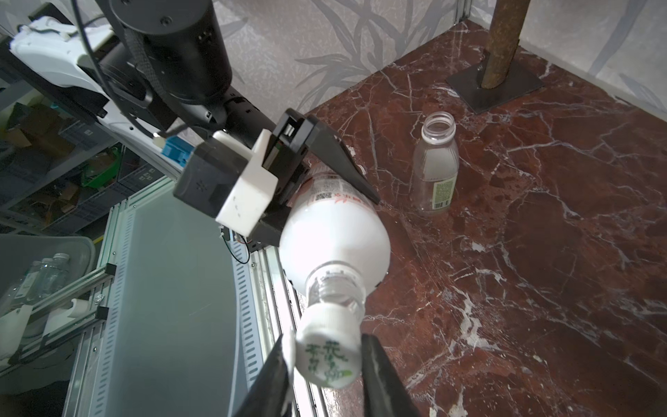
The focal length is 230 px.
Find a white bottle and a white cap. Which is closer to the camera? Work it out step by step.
White bottle: at (334, 249), depth ≈ 13.6 cm
White cap: at (327, 333), depth ≈ 8.3 cm
Comparison: 8.3 < 13.6
Closer to the camera: white cap
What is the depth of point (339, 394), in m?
0.37
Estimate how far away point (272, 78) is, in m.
0.69
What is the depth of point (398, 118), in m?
0.59
